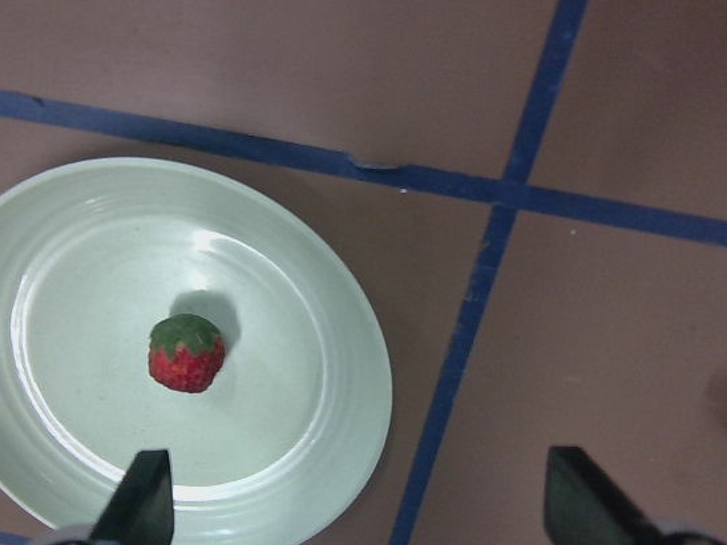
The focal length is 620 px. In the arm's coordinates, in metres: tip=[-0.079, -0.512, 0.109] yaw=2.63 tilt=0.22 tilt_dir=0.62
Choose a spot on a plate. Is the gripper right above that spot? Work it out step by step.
Plate: at (57, 282)
Spot straight below the gripper: (368, 319)
Gap right in the image ≈ -0.133 m
Gap up in the image ≈ 0.006 m
Image right, in the arm's axes = (cos(yaw), sin(yaw)) = (cos(2.63), sin(2.63)) = (-0.872, 0.490)
Image up, in the arm's axes = (-sin(yaw), cos(yaw)) = (-0.490, -0.872)
Move = gap right × image right + gap up × image up = -0.133 × (-0.872, 0.490) + 0.006 × (-0.490, -0.872) = (0.113, -0.070) m
Goal = tip + move = (-0.079, -0.512) + (0.113, -0.070) = (0.034, -0.582) m
Distance to move = √(0.113² + (-0.070)²) = 0.133 m
Lined up (within 0.02 m)? 0.133 ≥ 0.02, so no
